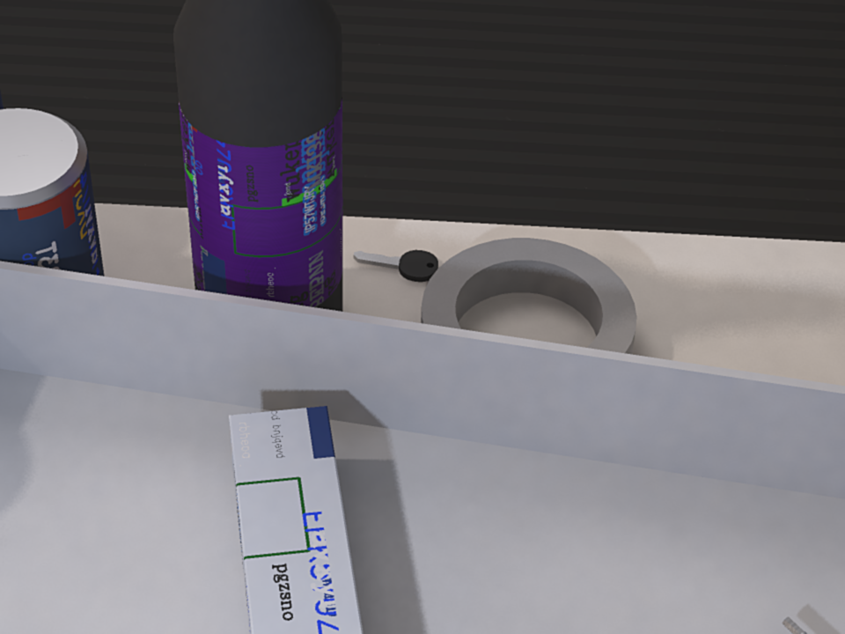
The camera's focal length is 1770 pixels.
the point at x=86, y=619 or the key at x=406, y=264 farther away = key at x=406, y=264
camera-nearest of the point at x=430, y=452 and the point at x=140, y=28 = point at x=430, y=452
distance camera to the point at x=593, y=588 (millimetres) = 812
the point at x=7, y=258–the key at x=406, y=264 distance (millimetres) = 219
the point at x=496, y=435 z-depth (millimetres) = 867
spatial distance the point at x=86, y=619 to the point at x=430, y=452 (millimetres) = 185
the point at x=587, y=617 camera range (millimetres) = 801
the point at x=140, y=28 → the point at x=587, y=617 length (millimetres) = 1895
